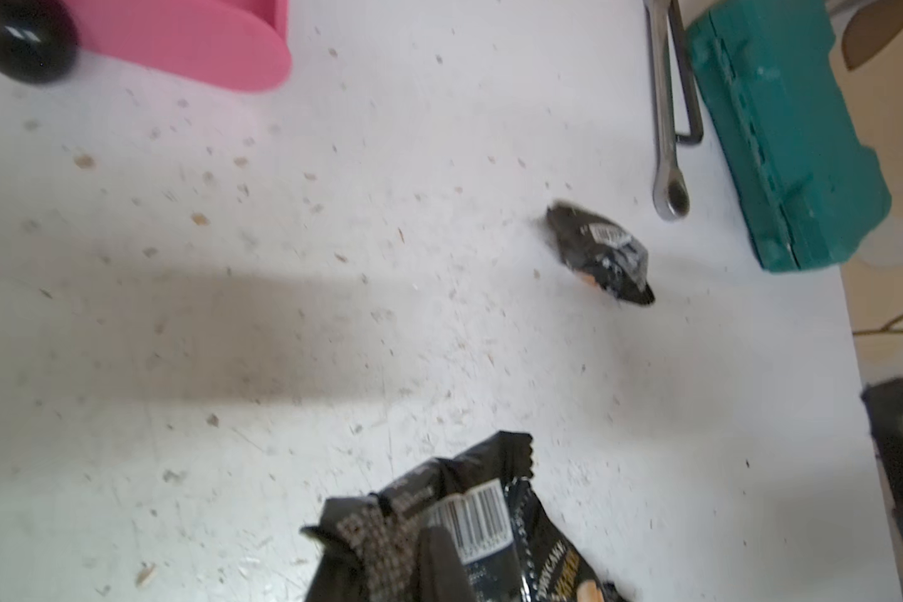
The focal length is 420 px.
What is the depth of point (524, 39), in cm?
29.3
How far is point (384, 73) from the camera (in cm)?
23.6
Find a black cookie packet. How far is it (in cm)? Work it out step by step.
Pixel: (603, 253)
Edge pixels: (546, 215), (645, 279)
Apparent size = √((645 - 546)² + (279 - 215)²) = 118 px
Real size ≈ 7.2 cm
Distance from the camera = focal length × real size / apparent size = 420 × 7.2 / 118 = 25.6 cm
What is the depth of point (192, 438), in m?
0.169
